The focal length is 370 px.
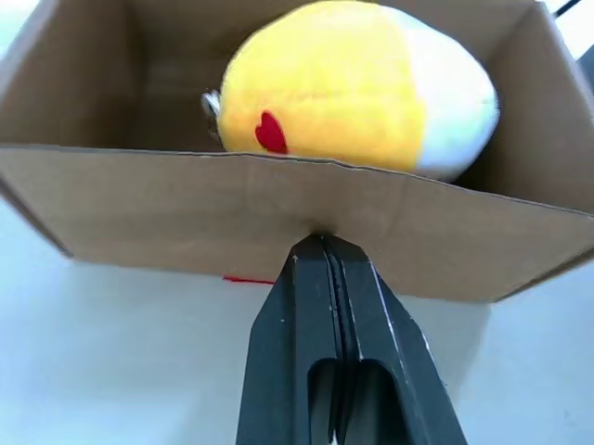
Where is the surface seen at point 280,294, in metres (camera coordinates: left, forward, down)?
(0.003, 0.069, 0.013)

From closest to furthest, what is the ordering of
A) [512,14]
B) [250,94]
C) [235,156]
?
[235,156] → [250,94] → [512,14]

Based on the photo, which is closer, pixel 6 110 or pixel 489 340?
pixel 6 110

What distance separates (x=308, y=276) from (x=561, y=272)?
0.301 feet

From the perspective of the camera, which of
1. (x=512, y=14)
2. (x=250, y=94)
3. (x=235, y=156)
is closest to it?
(x=235, y=156)

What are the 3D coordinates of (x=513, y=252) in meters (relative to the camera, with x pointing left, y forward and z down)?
(-0.061, 0.102, 0.008)

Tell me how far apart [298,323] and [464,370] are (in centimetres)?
10.0

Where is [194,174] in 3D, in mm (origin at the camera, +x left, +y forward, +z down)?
(23, 81, -11)

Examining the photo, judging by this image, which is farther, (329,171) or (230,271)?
(230,271)

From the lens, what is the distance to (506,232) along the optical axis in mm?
93

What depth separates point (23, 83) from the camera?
100 millimetres

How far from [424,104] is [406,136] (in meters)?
0.012

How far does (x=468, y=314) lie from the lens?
140 mm

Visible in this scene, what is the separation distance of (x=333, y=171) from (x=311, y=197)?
0.010 meters

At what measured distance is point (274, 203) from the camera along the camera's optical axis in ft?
0.294

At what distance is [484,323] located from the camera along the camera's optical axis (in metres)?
0.140

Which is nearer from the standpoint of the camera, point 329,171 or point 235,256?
point 329,171

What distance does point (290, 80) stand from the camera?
0.338 feet

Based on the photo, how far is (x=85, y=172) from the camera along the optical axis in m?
0.085

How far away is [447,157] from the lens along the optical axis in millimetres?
107

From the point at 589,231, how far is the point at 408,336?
0.064 m

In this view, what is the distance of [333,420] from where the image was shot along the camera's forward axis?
63 mm
